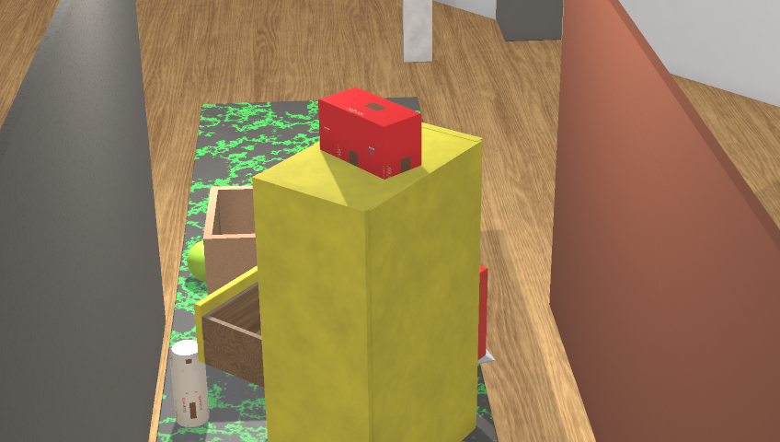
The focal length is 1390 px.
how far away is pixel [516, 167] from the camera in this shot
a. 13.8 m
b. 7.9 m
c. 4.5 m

c.

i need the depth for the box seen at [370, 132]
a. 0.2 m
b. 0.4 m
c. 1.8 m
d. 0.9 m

c.

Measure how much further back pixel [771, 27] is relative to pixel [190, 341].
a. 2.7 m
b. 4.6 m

a.

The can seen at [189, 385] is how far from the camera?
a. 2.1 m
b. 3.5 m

a.

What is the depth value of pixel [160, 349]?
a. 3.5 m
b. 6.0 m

a.

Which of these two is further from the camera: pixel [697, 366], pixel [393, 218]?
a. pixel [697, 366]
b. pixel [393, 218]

a.

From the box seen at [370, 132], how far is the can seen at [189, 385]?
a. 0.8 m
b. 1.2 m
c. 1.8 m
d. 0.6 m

d.

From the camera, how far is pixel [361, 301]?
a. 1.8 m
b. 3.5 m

a.

